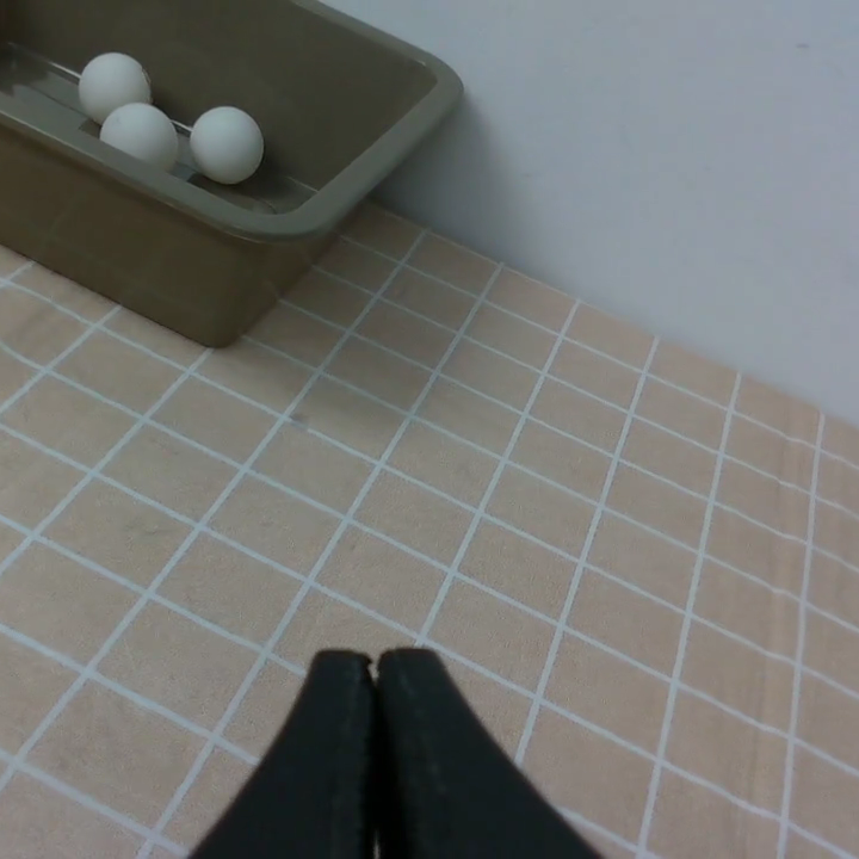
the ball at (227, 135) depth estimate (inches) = 22
